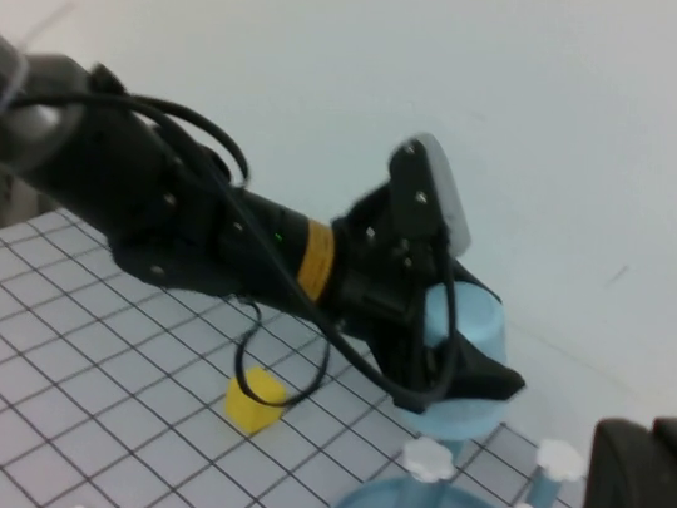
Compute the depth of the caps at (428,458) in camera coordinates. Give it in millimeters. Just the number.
384
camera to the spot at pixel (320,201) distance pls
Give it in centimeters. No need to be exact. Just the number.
70
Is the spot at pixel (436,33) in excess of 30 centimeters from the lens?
yes
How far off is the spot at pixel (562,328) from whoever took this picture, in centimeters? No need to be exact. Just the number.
61
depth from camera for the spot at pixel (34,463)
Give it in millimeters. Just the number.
502
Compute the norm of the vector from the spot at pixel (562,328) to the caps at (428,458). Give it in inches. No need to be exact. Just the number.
10
